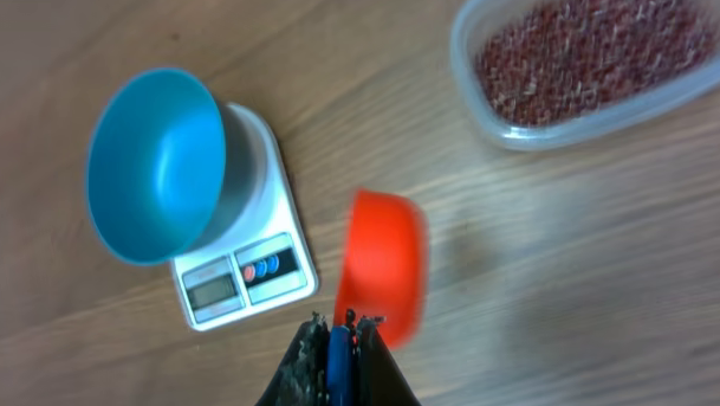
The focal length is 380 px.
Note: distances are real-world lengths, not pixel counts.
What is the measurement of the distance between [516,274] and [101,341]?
48.7 centimetres

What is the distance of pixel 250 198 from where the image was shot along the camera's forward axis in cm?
34.6

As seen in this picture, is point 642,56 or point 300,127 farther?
point 300,127

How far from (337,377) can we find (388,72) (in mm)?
325

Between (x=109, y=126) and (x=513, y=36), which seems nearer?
(x=513, y=36)

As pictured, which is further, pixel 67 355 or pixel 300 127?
pixel 67 355

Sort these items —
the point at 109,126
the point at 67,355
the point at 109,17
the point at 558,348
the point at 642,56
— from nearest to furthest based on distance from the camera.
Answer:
the point at 642,56 < the point at 558,348 < the point at 109,126 < the point at 67,355 < the point at 109,17

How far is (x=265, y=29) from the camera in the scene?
41.7cm

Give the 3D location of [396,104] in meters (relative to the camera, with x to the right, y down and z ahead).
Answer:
(0.033, -0.089, 0.350)

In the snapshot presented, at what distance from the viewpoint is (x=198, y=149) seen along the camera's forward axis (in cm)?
37.9

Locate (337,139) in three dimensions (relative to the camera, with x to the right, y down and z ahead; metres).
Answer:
(-0.022, -0.061, 0.369)

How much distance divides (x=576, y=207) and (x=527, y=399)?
14.7 centimetres

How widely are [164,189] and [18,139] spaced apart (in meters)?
0.398

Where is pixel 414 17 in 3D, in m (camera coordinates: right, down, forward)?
(0.050, -0.170, 0.352)

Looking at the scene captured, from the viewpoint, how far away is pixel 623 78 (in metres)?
0.252

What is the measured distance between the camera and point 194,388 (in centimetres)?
40.3

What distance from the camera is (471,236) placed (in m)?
0.314

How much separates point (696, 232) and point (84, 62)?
2.353ft

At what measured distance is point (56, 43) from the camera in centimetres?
57.2

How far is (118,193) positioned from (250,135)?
0.145m

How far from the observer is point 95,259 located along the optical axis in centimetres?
48.5

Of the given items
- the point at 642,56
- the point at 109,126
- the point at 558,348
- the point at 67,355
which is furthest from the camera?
the point at 67,355

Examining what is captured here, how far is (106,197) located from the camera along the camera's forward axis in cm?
35.5
